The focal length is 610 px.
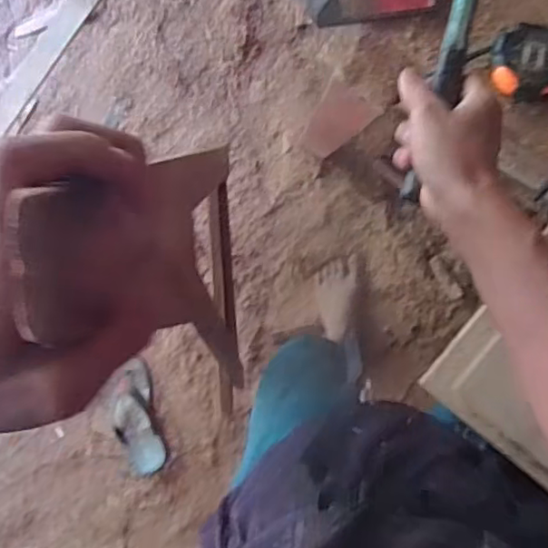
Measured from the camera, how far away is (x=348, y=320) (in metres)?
1.26

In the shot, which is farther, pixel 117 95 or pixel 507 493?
pixel 117 95

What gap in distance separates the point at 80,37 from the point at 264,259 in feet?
2.05

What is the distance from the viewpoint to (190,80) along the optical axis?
1280 millimetres

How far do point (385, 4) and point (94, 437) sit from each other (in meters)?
1.12

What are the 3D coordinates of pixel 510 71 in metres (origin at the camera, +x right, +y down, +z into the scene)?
(0.209, -0.180, 0.521)

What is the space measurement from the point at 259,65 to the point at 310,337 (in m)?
0.60

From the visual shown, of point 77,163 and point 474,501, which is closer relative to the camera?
point 77,163

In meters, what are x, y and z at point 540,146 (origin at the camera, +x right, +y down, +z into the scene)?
(0.251, -0.121, 0.561)

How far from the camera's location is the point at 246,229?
1.29 metres

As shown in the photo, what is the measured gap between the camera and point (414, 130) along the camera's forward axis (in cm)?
43.5

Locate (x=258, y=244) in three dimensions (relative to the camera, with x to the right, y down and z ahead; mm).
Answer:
(-33, -66, 1304)

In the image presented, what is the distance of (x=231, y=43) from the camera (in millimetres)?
1232

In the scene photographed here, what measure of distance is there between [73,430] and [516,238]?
3.960 feet

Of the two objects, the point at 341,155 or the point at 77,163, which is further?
the point at 341,155

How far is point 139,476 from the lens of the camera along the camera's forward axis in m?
1.36

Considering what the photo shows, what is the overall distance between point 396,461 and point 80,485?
109.9cm

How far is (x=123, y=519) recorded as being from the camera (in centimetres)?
137.2

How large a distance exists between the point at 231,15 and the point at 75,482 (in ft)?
3.43

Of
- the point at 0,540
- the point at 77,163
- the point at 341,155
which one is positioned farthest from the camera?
the point at 0,540

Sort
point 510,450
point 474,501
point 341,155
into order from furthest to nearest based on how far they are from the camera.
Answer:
point 341,155 > point 510,450 > point 474,501

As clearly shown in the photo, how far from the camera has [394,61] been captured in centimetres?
57.5

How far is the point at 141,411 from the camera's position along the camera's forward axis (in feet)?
4.37
